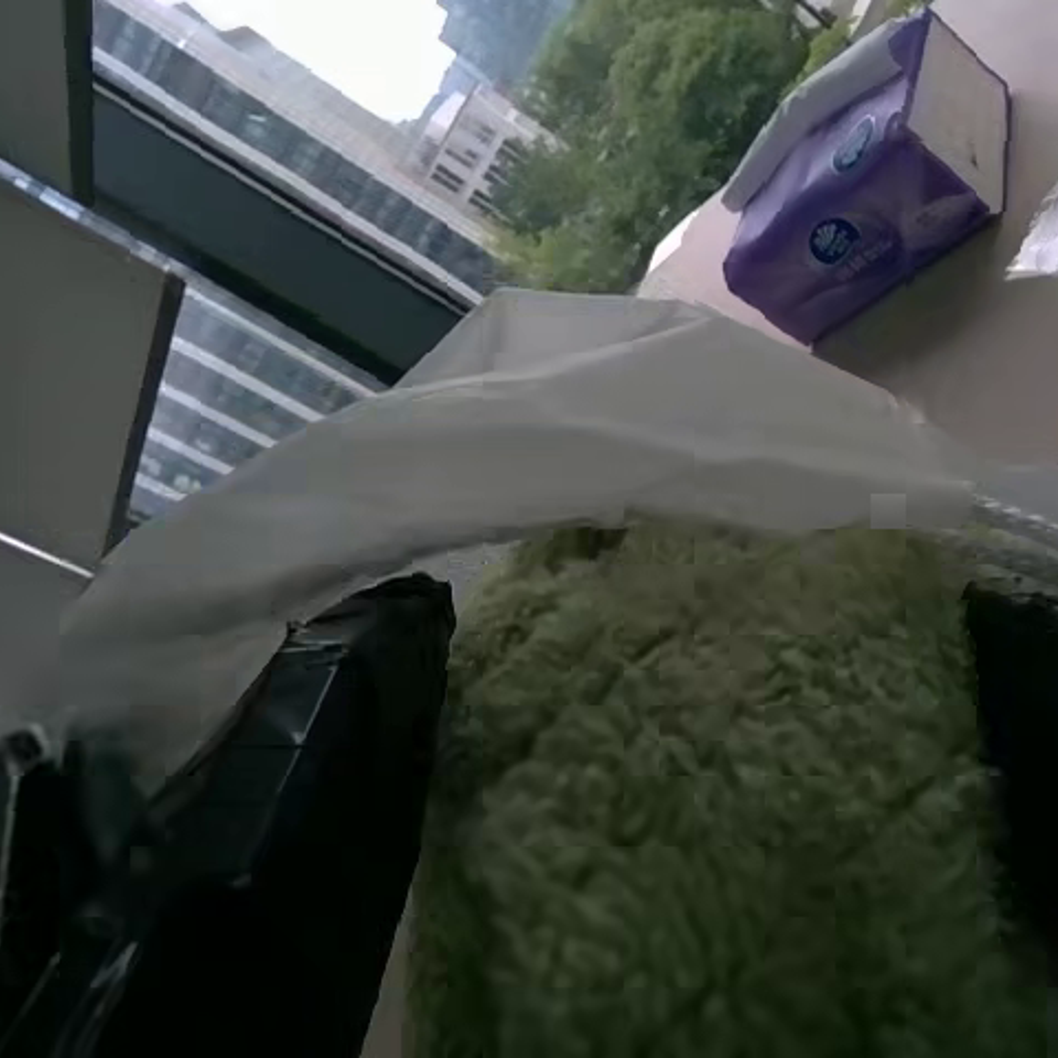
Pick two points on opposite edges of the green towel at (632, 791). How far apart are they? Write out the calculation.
Actual size ≈ 4.9 cm
Opposite edges: (435, 791), (988, 791)
Size in pixels = 988 - 435 = 553 px
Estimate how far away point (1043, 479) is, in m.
0.095
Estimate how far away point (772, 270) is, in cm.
42.5
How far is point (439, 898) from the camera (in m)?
0.074
